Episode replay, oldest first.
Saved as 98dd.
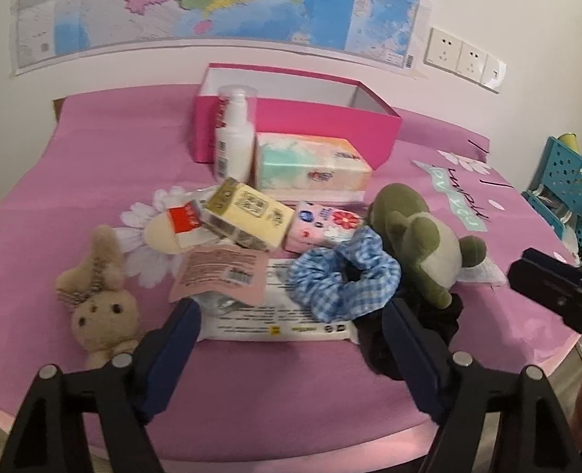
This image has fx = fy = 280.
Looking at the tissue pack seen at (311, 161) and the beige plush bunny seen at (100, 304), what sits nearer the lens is the beige plush bunny.
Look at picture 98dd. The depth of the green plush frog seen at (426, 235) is 7.0 inches.
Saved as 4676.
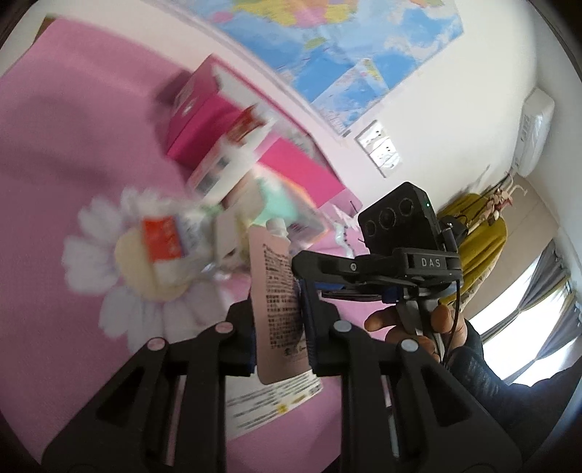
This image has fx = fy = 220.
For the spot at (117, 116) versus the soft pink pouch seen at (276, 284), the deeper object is the spot at (117, 116).
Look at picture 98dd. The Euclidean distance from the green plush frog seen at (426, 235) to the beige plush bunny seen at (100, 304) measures 8.8 inches.
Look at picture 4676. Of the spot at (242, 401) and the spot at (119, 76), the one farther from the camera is the spot at (119, 76).
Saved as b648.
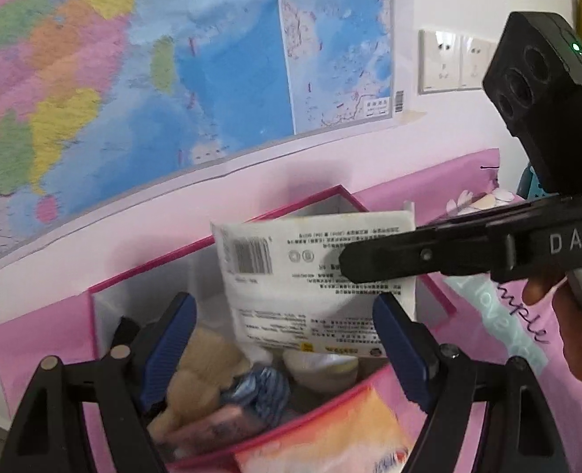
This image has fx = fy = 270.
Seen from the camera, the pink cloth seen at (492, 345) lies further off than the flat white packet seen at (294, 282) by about 4.1 inches.
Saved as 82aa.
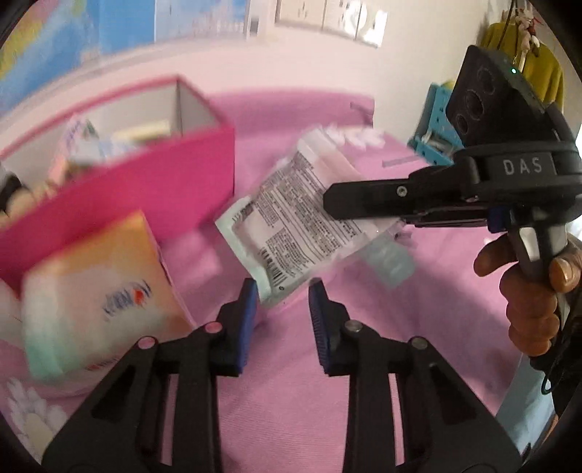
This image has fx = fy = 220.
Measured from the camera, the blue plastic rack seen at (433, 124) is 22.7 inches away.
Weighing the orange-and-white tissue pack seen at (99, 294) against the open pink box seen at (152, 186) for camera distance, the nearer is the orange-and-white tissue pack.
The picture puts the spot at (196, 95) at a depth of 7.5 inches.
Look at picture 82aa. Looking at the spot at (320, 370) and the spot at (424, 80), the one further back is the spot at (424, 80).
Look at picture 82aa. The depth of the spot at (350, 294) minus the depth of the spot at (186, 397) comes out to 5.4 inches.
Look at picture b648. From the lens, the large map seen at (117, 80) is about 6.2 inches away.
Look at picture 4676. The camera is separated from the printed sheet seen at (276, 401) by 4.7 inches.
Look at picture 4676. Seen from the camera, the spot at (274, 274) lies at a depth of 4.4 inches.
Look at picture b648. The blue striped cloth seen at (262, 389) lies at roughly 8.3 inches from the camera.
